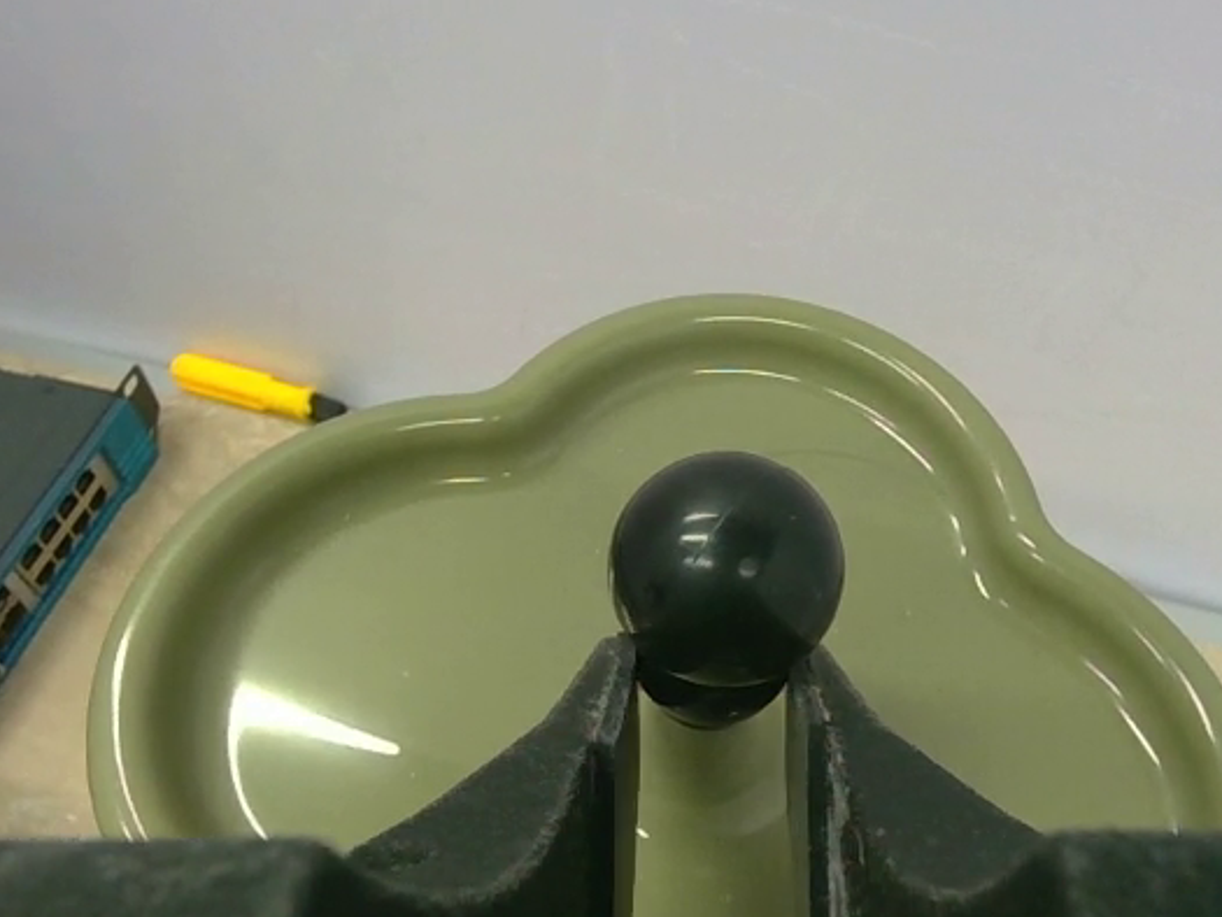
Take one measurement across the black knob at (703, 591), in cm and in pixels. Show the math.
Actual size ≈ 3.0 cm
Edge pixels: (618, 618), (840, 549)
Apparent size = √((840 − 618)² + (618 − 549)²) = 232 px
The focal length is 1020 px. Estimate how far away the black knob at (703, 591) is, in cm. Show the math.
Depth = focal length × actual size ÷ apparent size = 1020 × 3.0 ÷ 232 = 13.2 cm
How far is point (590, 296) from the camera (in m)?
0.460
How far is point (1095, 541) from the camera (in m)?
0.515
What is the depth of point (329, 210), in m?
0.451
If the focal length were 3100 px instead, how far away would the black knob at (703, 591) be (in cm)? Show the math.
Depth = focal length × actual size ÷ apparent size = 3100 × 3.0 ÷ 232 = 40.1 cm
